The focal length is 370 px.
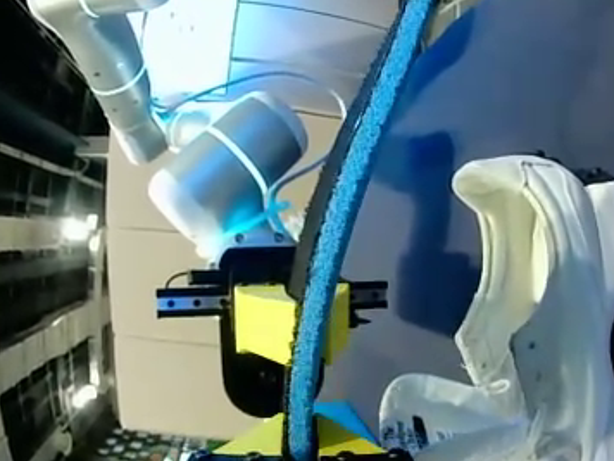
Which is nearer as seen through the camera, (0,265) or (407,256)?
(407,256)

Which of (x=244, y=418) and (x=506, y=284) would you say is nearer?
(x=506, y=284)

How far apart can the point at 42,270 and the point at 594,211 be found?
6.501 meters

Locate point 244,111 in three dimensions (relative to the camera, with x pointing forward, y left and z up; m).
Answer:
(0.367, 0.065, 0.126)

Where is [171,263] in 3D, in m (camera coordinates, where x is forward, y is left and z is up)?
(2.236, 0.873, -0.198)

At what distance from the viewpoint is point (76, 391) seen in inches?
223.76

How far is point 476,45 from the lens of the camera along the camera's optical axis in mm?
378

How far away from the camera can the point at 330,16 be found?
221.1 centimetres

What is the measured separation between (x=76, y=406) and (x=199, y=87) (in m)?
6.969

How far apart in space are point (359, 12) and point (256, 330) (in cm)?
269.4

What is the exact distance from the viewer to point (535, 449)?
0.451 feet

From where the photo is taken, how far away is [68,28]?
0.339 m

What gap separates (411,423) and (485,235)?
135 millimetres

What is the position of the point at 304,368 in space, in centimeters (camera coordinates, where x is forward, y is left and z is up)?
(8.2, 0.1, -3.2)

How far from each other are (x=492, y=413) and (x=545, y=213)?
11.6 centimetres

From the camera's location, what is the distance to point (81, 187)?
223.50 inches

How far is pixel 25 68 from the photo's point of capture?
3504 mm

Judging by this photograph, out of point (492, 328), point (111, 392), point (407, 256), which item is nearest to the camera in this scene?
point (492, 328)

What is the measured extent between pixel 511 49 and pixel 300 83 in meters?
1.993

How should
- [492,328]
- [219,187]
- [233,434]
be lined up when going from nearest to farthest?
[492,328], [219,187], [233,434]

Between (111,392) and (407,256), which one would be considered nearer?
(407,256)

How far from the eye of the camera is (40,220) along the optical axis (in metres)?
4.699

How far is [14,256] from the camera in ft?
13.326
